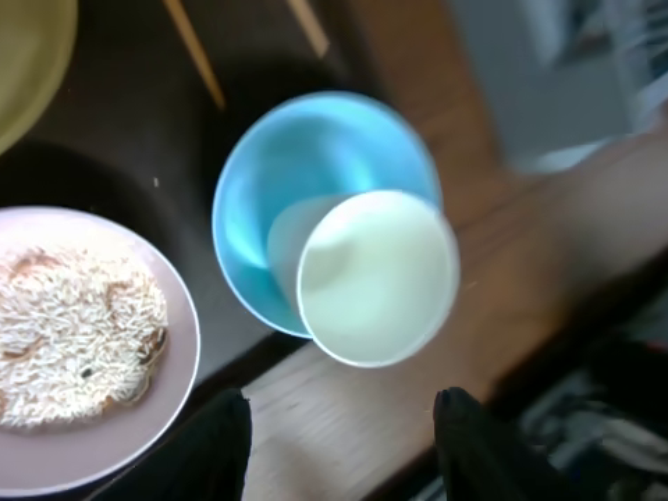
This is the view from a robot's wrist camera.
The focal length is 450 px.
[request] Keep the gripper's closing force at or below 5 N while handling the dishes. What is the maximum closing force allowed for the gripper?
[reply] 5 N
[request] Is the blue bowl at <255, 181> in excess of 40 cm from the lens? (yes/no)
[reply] no
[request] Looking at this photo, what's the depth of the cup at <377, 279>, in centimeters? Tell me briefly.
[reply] The depth is 21.1 cm.
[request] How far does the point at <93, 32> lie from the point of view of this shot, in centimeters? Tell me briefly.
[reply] About 20.8 cm from the camera.
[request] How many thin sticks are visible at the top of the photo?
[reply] There are two thin sticks at the top.
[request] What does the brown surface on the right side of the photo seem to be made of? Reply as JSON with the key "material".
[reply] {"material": "wood"}
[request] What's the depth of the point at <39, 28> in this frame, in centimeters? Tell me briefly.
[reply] Its depth is about 19.5 cm.
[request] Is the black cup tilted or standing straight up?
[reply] The cup is pale, not black.
